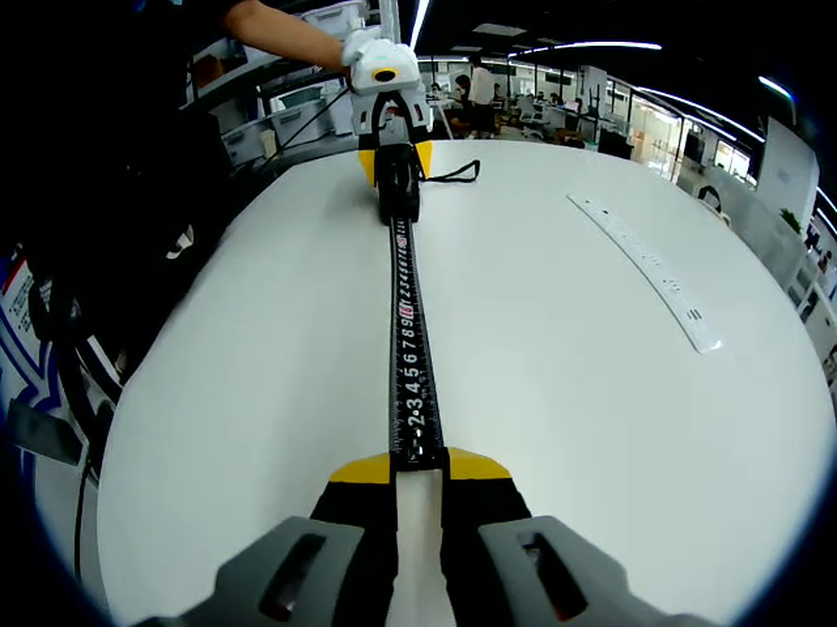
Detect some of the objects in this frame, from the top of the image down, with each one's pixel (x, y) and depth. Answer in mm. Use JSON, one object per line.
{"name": "plastic storage bin", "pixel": [340, 112], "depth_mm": 1039}
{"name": "office chair", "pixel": [531, 114], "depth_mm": 3758}
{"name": "plastic storage bin", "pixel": [287, 122], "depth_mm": 1037}
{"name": "plastic storage bin", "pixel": [242, 144], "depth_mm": 1082}

